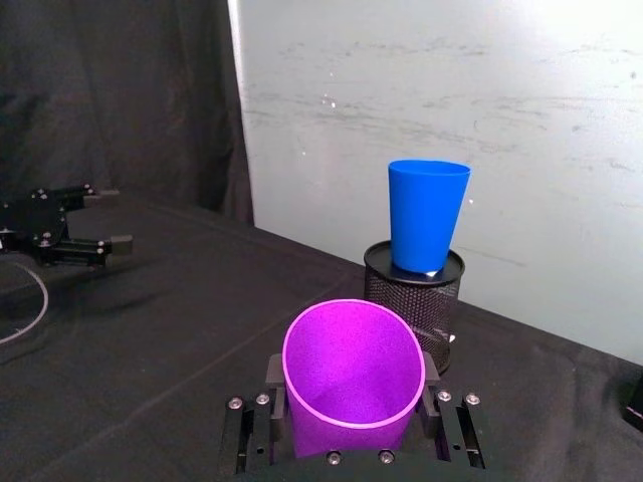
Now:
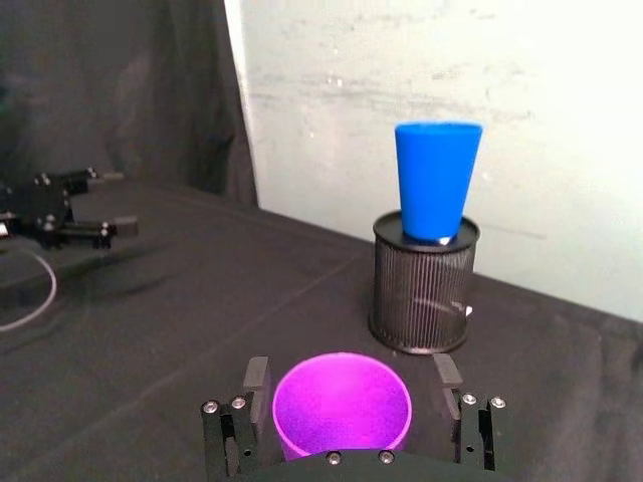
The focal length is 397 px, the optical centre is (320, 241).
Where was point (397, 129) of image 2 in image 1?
[391, 165]
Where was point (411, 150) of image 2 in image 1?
[404, 187]
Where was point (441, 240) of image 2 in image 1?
[428, 273]
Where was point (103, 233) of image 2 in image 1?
[99, 251]
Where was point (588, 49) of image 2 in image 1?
[569, 91]
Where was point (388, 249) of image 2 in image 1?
[377, 279]
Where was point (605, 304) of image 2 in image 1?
[581, 332]
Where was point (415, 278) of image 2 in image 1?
[402, 308]
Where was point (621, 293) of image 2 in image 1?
[596, 322]
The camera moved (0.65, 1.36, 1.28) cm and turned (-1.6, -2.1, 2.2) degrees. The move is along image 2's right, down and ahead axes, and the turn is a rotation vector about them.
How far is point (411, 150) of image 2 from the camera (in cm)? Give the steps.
In image 1: (404, 187)
Lens distortion: small
Corrected for the turn = (404, 187) rotated by (1.6, 2.1, -2.2) degrees = (417, 172)
Disparity in y = 172 - 150 = 22 px
Pixels from centre = 172 - 241 = -69 px
Depth = (focal length * move down - pixels from centre * move ahead) / disparity = (397 * 1.36 - (-69) * 1.28) / 22 = (539.92 - (-88.32)) / 22 = 628.24 / 22 = 28.6 cm
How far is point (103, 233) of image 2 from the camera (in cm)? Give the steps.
In image 1: (99, 251)
Lens distortion: small
Corrected for the turn = (99, 251) rotated by (1.6, 2.1, -2.2) degrees = (118, 248)
Disparity in x = 118 - 103 = 15 px
Pixels from centre = 118 - 320 = -202 px
Depth = (focal length * move right - pixels from centre * move ahead) / disparity = (397 * 0.65 - (-202) * 1.28) / 15 = (258.05 - (-258.56)) / 15 = 516.61 / 15 = 34.4 cm
